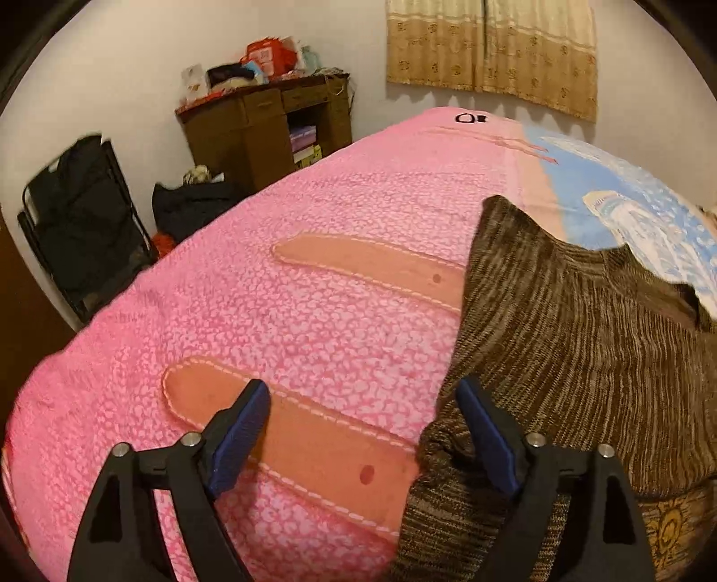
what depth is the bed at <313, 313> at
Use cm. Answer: The camera is 14.5 cm from the bed at <313, 313>.
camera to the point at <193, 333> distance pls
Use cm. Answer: Its depth is about 14.7 cm.
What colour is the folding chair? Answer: The folding chair is black.
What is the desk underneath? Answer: A pile of assorted items, including a red one.
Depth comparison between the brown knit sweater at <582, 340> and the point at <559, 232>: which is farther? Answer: The point at <559, 232>.
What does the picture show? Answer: A robot gripper is over a bed with a patterned cover and a brown garment on it, with a folded chair, a cluttered wooden desk and a curtain in the background.
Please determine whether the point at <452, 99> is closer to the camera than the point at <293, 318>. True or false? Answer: false
